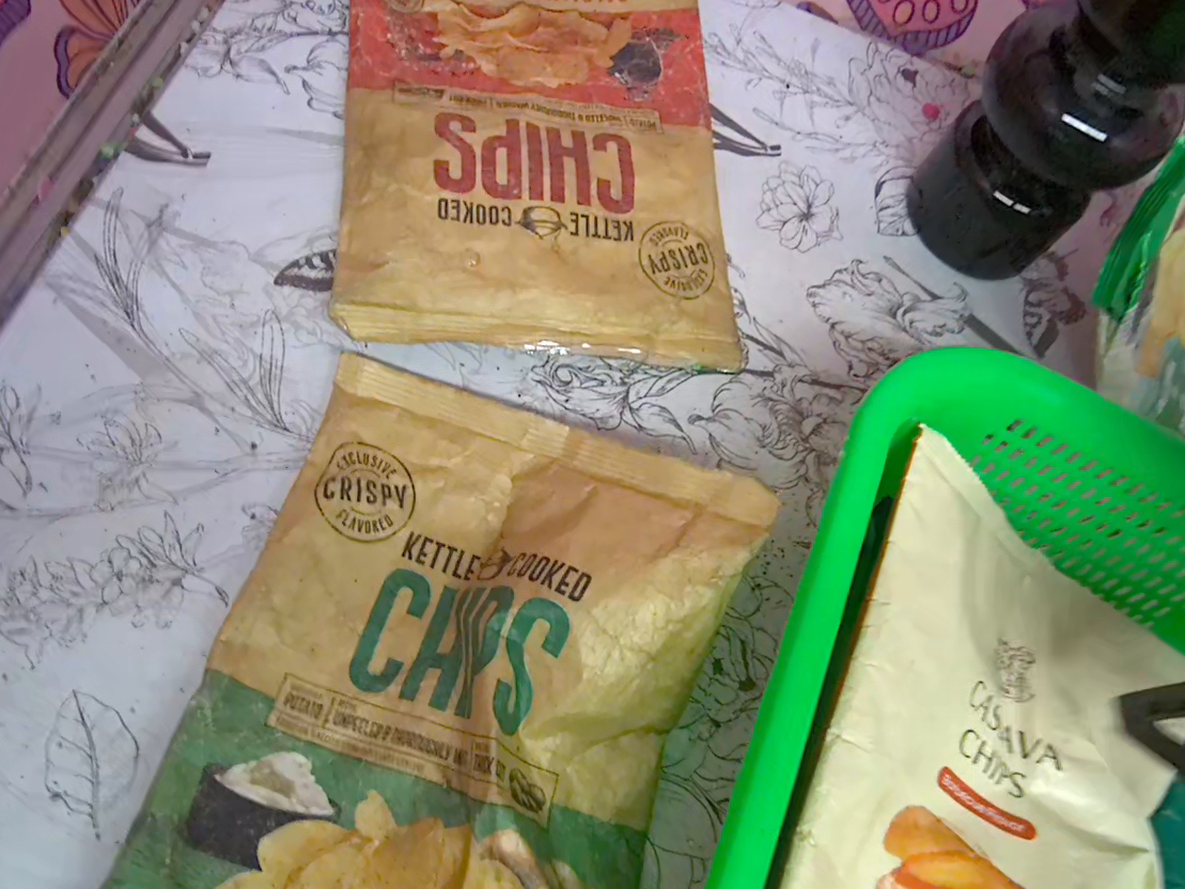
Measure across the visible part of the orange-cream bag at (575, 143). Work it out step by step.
Real size ≈ 20.3 cm
Opposite edges: (347, 130), (713, 152)
Apparent size = sqrt((713 - 347)^2 + (152 - 130)^2) = 367 px
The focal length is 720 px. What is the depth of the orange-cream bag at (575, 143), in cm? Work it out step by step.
Depth = focal length * real size / apparent size = 720 * 20.3 / 367 = 39.8 cm
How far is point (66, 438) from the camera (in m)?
0.319
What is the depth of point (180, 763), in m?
0.266
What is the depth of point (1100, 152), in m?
0.358
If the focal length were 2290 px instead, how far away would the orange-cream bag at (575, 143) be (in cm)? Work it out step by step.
Depth = focal length * real size / apparent size = 2290 * 20.3 / 367 = 126.7 cm
